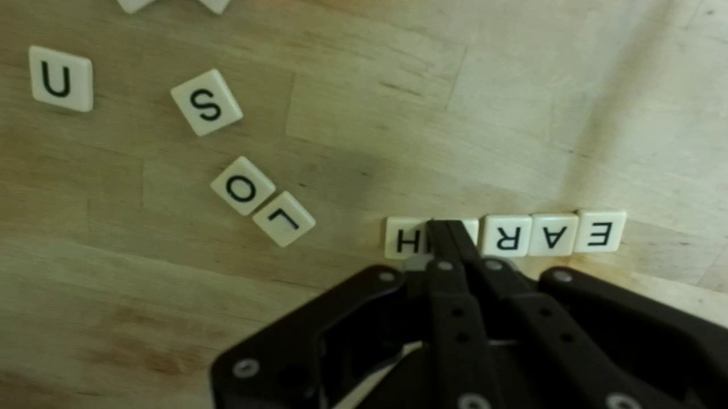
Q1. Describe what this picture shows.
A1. A black gripper is over a row of cream letter tiles on a light wooden surface, with other letter tiles scattered to the left.

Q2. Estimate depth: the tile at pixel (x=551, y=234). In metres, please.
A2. 0.171

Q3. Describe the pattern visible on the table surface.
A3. Wood grain with plank seams

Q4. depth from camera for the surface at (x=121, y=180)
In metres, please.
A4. 0.166

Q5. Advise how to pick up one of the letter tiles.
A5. Grip it gently by opposite edges

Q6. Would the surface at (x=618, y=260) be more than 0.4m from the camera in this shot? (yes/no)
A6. no

